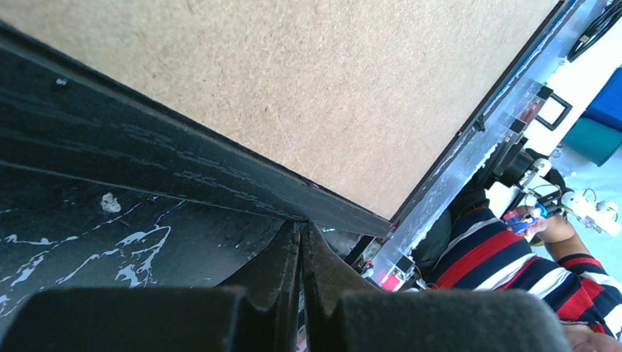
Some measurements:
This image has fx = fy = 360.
**What's the 3D distance the point at (x=492, y=195) to the point at (x=477, y=209) (meters)? Just the number.**
0.089

**What's the 3D distance the point at (x=271, y=74) to the point at (x=39, y=223) (meters)? Just the number.**
0.059

**What's the 3D distance the point at (x=439, y=259) to the point at (x=479, y=261) (meters)? Just the number.**
0.125

**Estimate depth: the point at (x=477, y=209). In meters, please. Just the number.**
1.181

**Between the point at (x=39, y=223) and the point at (x=479, y=261), how much farther out is the latter (meters)? Just the number.**
1.002

